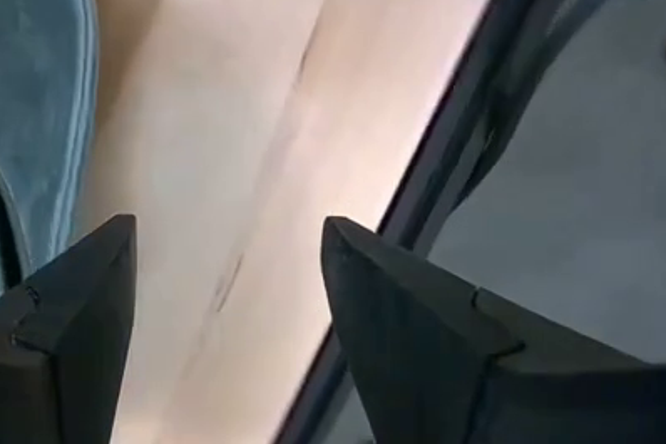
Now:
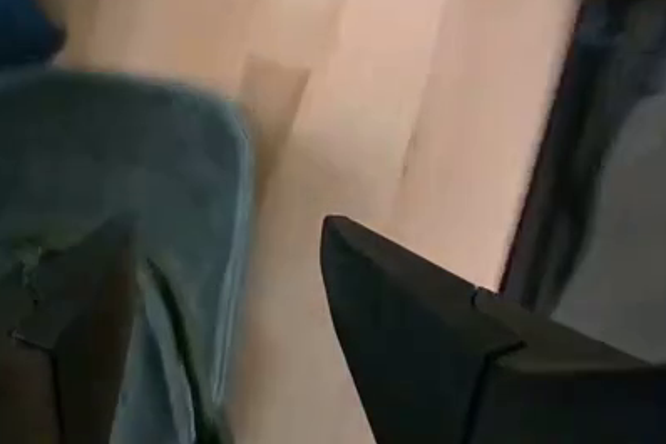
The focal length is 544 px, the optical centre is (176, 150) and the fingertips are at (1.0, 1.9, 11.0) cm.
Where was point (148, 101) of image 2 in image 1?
out of view
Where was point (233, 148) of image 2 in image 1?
[74, 26]
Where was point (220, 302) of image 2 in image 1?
[51, 233]
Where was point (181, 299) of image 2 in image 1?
[10, 216]
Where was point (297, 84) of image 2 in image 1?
out of view
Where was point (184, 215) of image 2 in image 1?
[14, 106]
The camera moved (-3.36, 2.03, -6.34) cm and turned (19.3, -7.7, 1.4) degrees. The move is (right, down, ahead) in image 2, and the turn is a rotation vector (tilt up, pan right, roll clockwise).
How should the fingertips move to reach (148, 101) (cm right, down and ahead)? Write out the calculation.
Match in image 1: out of view, so can't triangulate
Estimated depth ≈ 27.4 cm
Right of the camera = (x - centre x) · depth / focal length = (148 - 176) · 27.4 / 544 = -1.4 cm
Down from the camera = (y - centre y) · depth / focal length = (101 - 150) · 27.4 / 544 = -2.5 cm
Offset = (right, down, depth) - fingertips = (-1.4, -2.5, 27.4) - (1.0, 1.9, 11.0) = (-2.4, -4.4, 16.4) cm
Between the fingers? no
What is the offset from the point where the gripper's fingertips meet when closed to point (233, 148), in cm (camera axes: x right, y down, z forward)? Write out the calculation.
Match in image 1: (74, 26)
Lens distortion: small
With the camera's turn undone = (74, 26) rotated by (-19.3, 7.7, -1.4) degrees = (149, 214)
Parallax in x = 149 - 233 = -84 px
Pixels from centre = 149 - 176 = -27 px
Depth = (focal length · move right - pixels from centre · move ahead) / parallax = (544 · (-3.36) - (-27) · (-6.34)) / (-84) = (-1827.84 - 171.18) / (-84) = -1999.02 / (-84) = 23.8 cm
Right of the camera = (x - centre x) · depth / focal length = (233 - 176) · 23.8 / 544 = 2.5 cm
Down from the camera = (y - centre y) · depth / focal length = (148 - 150) · 23.8 / 544 = -0.1 cm
Offset = (right, down, depth) - fingertips = (2.5, -0.1, 23.8) - (1.0, 1.9, 11.0) = (1.5, -2.0, 12.8) cm
Between the fingers? no
